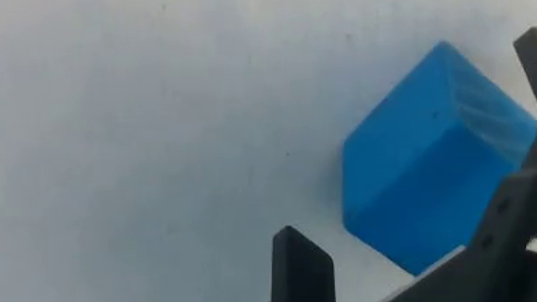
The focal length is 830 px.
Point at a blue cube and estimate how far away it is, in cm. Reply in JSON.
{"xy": [425, 161], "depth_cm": 24.0}
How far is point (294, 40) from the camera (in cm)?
27.1
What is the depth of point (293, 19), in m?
0.267
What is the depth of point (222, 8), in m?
0.266
